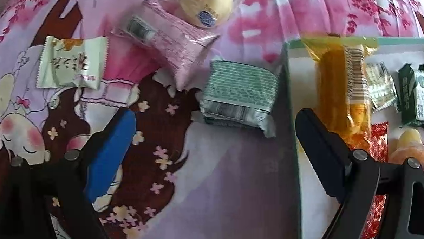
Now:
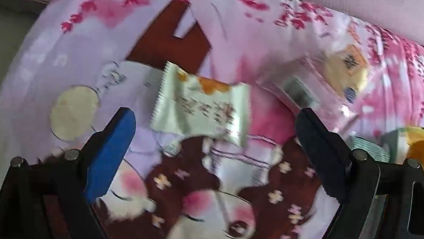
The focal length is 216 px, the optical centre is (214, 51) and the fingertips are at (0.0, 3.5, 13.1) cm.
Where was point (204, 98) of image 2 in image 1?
[66, 54]
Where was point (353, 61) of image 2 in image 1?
out of view
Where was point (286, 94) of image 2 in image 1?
[130, 34]
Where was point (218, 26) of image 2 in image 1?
[91, 0]
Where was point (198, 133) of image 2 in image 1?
[66, 84]
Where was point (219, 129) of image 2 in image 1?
[77, 76]
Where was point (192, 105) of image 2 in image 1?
[59, 61]
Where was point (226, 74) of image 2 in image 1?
[91, 33]
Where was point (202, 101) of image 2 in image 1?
[65, 57]
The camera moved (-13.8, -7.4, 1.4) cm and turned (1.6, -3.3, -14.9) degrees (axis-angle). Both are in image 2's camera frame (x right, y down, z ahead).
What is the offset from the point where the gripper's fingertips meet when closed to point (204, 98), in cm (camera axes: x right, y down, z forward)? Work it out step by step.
Match in image 1: (66, 54)
Lens distortion: too large to triangulate
Depth ≈ 19.2 cm
Right of the camera = (x − centre x) × depth / focal length = (204 − 214) × 19.2 / 216 = -0.9 cm
Down from the camera = (y − centre y) × depth / focal length = (98 − 51) × 19.2 / 216 = 4.2 cm
Offset = (right, down, depth) − fingertips = (-0.9, 4.2, 19.2) − (0.0, 3.5, 13.1) = (-0.9, 0.7, 6.1) cm
Between the fingers? no
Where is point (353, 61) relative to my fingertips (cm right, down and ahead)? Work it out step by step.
Match in image 1: out of view, so can't triangulate
Depth ≈ 20.1 cm
Right of the camera ≈ 15.2 cm
Down from the camera ≈ 1.1 cm
Offset = (right, down, depth) − fingertips = (15.2, 1.1, 20.1) − (0.0, 3.5, 13.1) = (15.2, -2.4, 7.0) cm
Between the fingers? no
